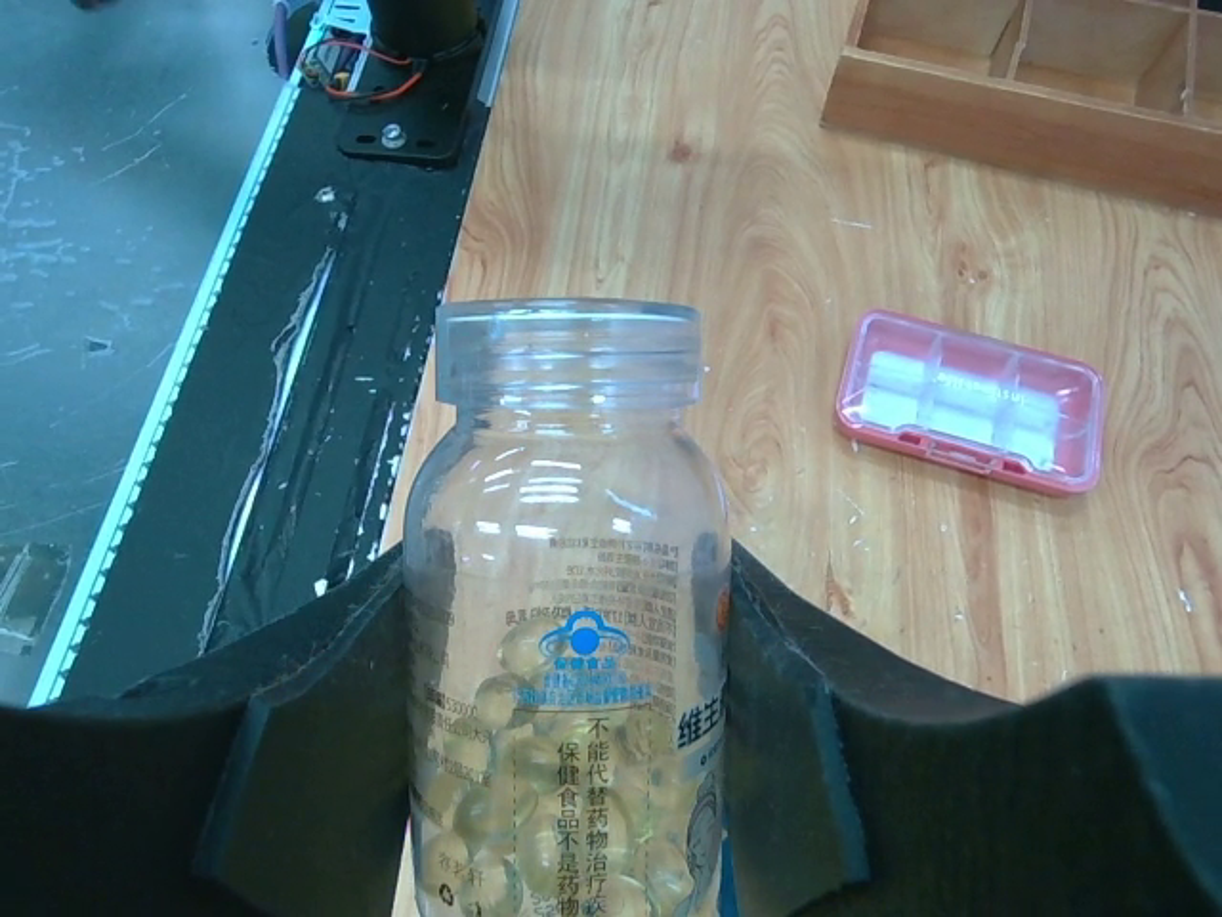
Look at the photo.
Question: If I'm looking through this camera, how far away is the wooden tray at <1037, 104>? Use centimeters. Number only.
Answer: 37.8

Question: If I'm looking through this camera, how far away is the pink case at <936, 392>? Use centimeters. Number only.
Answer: 34.1

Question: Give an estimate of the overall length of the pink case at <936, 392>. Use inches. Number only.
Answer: 4.5

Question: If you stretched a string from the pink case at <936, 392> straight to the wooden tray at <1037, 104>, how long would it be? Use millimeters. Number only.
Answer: 171

